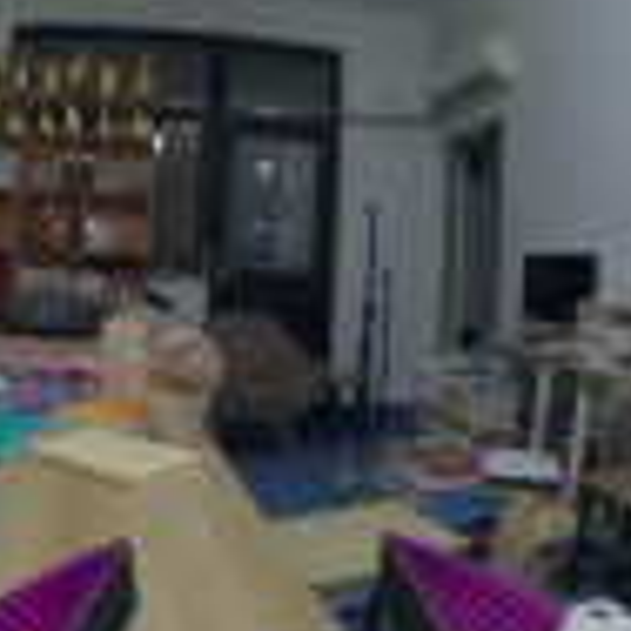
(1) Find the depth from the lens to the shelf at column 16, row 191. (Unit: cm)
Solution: 315.4 centimeters
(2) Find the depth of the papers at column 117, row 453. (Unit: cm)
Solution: 72.0 centimeters
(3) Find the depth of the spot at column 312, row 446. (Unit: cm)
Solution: 362.0 centimeters
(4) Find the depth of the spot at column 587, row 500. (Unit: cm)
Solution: 173.0 centimeters
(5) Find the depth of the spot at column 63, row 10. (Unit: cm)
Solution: 340.1 centimeters
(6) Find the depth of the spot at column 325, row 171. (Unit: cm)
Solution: 416.0 centimeters
